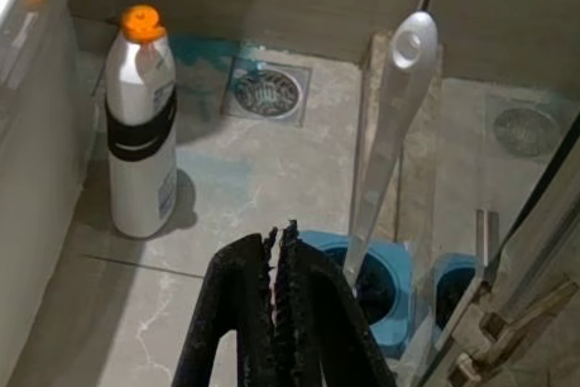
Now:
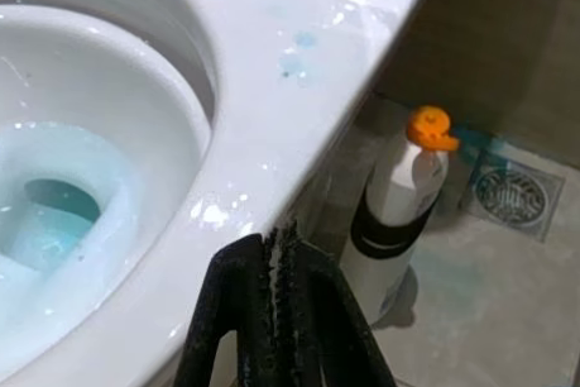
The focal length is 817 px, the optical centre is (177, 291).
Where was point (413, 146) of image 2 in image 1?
[131, 44]
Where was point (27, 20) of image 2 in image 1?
out of view
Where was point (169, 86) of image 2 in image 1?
out of view
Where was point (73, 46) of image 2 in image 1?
out of view
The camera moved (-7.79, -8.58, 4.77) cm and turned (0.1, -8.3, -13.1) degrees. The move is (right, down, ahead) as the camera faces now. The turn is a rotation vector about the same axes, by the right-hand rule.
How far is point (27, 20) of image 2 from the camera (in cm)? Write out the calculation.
Match in image 1: out of view, so can't triangulate
Depth by eye ≈ 57.7 cm
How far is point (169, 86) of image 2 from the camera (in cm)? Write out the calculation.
Match in image 1: out of view, so can't triangulate
Depth by eye ≈ 54.7 cm
